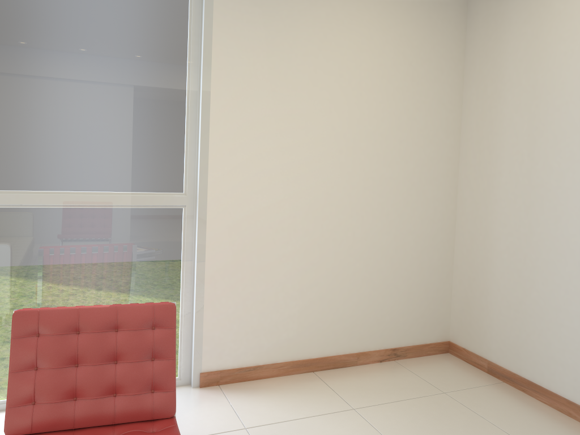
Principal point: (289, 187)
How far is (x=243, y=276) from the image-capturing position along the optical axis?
3.38 metres

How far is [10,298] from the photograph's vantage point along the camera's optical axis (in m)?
2.89

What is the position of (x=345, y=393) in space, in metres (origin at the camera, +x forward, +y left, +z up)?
(3.30, -0.37, -1.35)

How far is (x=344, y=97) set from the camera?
3598 millimetres

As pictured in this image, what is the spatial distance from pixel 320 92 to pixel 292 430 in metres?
2.16

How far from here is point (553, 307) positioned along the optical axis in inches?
127

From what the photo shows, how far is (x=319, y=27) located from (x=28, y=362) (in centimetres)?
265

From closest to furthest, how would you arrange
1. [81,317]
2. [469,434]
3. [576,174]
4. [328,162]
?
[81,317] → [469,434] → [576,174] → [328,162]

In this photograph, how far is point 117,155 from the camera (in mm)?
3079

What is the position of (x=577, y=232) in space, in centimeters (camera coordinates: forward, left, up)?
(308, -177, -27)

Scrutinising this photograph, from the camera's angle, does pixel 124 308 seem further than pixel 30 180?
No

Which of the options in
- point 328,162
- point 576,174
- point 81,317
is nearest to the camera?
point 81,317

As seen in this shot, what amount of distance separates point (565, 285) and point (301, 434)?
187 centimetres

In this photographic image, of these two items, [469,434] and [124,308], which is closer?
[124,308]

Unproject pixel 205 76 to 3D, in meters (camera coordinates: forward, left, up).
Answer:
(3.20, 0.54, 0.71)

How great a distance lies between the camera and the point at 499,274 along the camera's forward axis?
3.64 meters

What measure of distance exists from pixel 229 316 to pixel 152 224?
803 millimetres

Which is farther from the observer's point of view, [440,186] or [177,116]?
[440,186]

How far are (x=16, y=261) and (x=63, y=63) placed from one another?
118 centimetres

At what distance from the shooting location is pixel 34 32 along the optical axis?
9.40 ft

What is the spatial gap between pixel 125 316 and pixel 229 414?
109 cm

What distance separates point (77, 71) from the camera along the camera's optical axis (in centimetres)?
296

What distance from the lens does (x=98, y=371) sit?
86.6 inches
